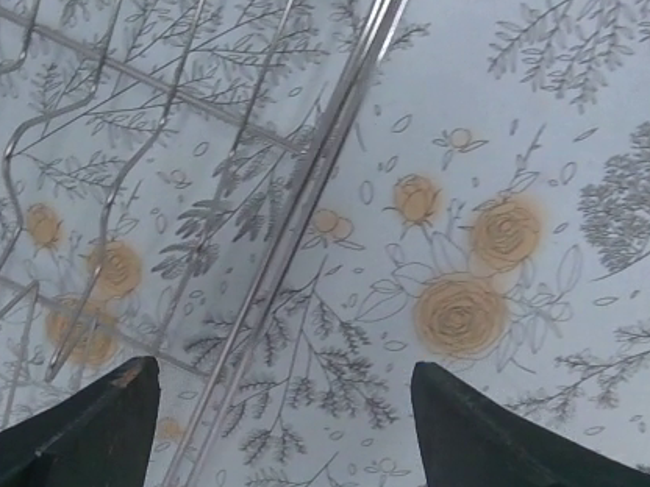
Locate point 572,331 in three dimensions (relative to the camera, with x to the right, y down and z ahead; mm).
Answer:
(106, 38, 265)

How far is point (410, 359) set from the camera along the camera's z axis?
0.913 feet

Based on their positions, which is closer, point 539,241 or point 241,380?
point 539,241

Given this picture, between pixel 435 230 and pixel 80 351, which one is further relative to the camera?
pixel 80 351

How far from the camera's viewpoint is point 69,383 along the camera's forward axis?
12.12 inches

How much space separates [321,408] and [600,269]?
0.453ft

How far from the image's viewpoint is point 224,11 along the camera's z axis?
0.815 ft

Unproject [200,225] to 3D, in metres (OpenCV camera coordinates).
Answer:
(-0.056, -0.008, 0.274)

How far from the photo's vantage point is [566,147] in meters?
0.245

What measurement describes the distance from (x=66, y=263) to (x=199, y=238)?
7.0 cm

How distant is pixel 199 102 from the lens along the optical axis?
259 mm

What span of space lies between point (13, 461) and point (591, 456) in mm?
82

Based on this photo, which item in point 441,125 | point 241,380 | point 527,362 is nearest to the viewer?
point 441,125

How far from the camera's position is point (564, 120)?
243 millimetres

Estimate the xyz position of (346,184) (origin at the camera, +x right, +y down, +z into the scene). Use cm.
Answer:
(0.9, -2.4, 26.1)

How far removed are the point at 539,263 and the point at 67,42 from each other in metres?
0.218

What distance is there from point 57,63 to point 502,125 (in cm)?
18.7

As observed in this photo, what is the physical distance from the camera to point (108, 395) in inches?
4.30

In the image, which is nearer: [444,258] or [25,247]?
[444,258]

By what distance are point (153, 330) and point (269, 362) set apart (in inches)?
2.32

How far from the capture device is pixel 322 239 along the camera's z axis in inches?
10.56

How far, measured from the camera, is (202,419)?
0.302 meters

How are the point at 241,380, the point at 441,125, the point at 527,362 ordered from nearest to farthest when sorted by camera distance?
the point at 441,125
the point at 527,362
the point at 241,380
